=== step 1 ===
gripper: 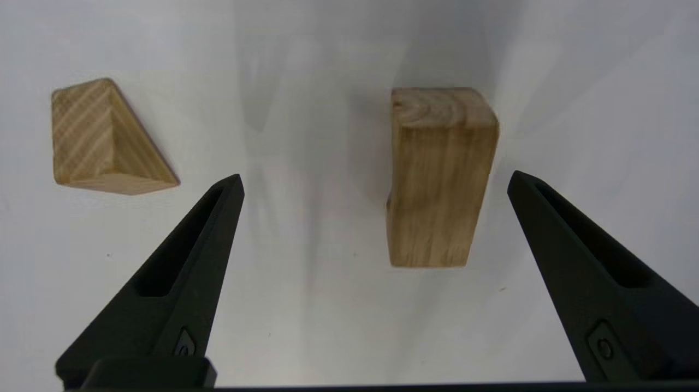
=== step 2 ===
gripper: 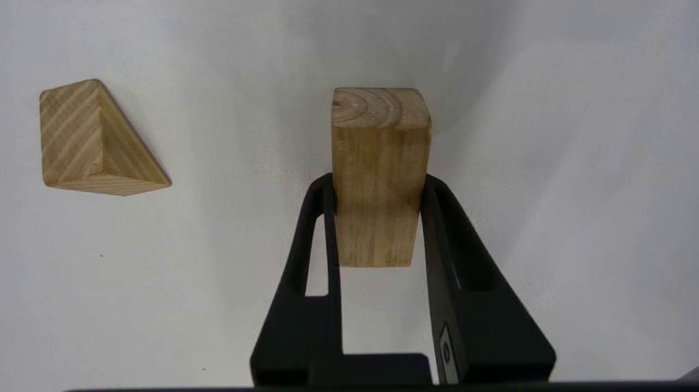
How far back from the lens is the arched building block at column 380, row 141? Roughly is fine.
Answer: The camera is 4 inches from the arched building block at column 380, row 141.
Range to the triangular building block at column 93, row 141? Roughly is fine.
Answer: Somewhere near 5 inches.
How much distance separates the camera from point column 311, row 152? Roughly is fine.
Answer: That's 6 inches.
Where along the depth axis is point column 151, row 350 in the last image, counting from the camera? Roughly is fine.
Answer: Roughly 10 inches.
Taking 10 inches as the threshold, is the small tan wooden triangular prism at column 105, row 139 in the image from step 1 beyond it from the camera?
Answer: no
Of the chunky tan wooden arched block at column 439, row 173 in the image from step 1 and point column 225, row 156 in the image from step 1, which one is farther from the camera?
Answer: Point column 225, row 156 in the image from step 1, it's more distant.
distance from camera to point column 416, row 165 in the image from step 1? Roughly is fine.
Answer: Looks like 4 inches.
